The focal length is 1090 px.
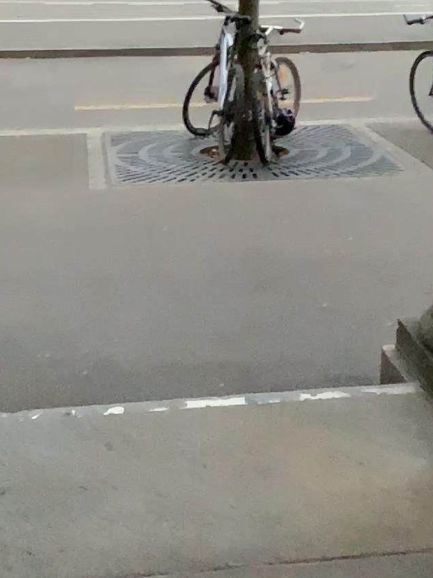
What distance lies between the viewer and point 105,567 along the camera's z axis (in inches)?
99.3

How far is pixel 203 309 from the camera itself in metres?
4.66

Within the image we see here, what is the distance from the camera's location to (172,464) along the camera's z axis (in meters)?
3.00

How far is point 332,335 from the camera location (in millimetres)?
4435

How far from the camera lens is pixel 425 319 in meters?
3.37

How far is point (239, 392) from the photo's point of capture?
3.98 m
